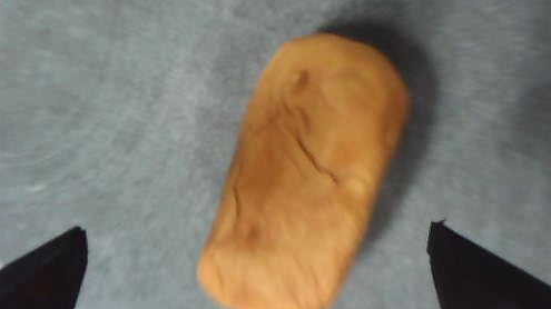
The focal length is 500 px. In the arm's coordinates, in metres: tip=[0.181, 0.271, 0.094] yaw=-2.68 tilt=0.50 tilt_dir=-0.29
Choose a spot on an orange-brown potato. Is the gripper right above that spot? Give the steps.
Orange-brown potato: pixel (328, 106)
Going straight down, the gripper lands at: (285, 224)
Error right in the picture ≈ 0.011 m
Error up in the picture ≈ 0.034 m
Picture right, in the arm's axes = (cos(yaw), sin(yaw)) = (cos(-2.68), sin(-2.68)) = (-0.895, -0.445)
Picture up, in the arm's axes = (-sin(yaw), cos(yaw)) = (0.445, -0.895)
Move = error right × picture right + error up × picture up = 0.011 × (-0.895, -0.445) + 0.034 × (0.445, -0.895) = (0.005, -0.035) m
New position = tip + move = (0.181, 0.271) + (0.005, -0.035) = (0.186, 0.236) m
Distance to move = √(0.005² + (-0.035)²) = 0.035 m
Lined up (within 0.02 m)? 0.035 ≥ 0.02, so no
